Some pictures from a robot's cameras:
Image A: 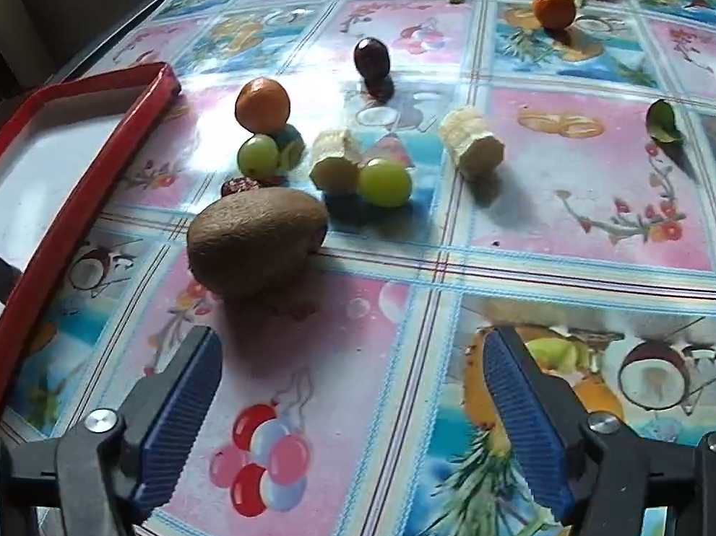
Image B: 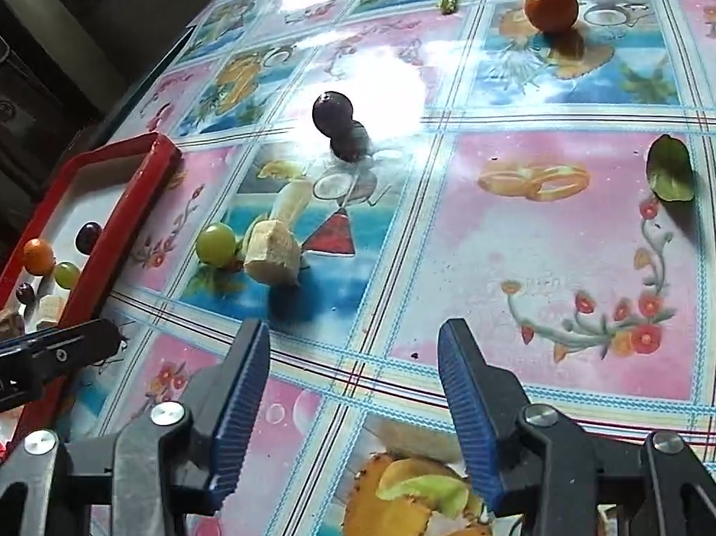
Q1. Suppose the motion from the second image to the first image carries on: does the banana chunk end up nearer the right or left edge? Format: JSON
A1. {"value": "right"}

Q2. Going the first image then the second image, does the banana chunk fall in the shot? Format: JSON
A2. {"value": "yes"}

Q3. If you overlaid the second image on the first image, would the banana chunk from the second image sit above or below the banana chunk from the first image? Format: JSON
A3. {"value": "below"}

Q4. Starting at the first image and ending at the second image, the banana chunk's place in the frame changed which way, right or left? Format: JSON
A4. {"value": "left"}

